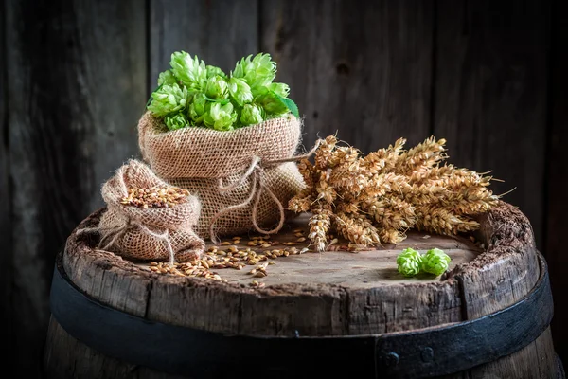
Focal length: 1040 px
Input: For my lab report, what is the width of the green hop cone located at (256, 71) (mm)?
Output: 38 millimetres
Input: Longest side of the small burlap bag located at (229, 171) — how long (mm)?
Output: 159 millimetres
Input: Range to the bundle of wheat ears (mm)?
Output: 1018 millimetres
